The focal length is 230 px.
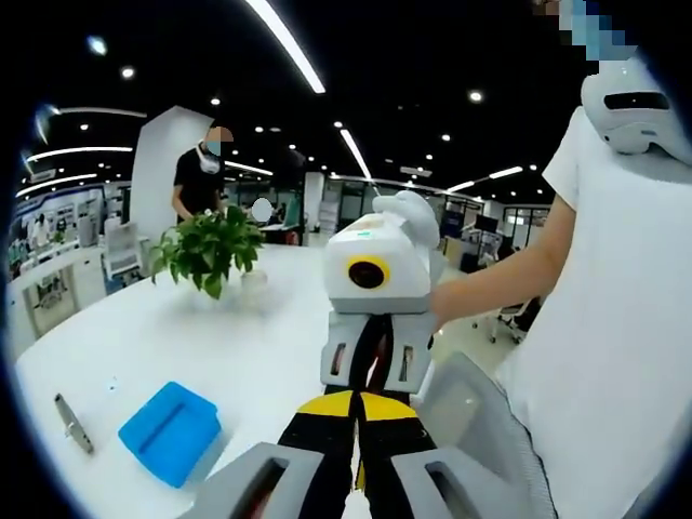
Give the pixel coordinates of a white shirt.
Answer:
[616,325]

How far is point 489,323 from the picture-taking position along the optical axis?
92.04 inches

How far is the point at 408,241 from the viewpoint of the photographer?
129 millimetres

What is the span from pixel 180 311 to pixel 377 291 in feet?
2.407

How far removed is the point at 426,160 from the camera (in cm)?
460.5

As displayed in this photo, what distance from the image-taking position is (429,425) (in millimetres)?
307

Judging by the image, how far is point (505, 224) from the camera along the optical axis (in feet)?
17.769

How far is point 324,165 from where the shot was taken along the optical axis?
5287 mm

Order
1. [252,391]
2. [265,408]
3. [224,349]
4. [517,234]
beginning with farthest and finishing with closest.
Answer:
[517,234] > [224,349] > [252,391] > [265,408]

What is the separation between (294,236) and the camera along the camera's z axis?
186.7 centimetres

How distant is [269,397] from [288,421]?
0.221 ft

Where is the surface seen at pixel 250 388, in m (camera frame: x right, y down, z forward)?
(-0.211, 0.211, 0.374)

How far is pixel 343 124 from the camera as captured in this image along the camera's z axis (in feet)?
10.964

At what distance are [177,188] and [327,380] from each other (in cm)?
155.2

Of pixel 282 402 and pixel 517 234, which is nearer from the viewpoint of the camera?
pixel 282 402

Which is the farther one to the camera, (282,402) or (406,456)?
(282,402)

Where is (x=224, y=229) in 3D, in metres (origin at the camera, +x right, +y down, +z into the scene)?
(-0.384, -0.146, 0.560)

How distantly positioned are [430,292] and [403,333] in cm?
3.4
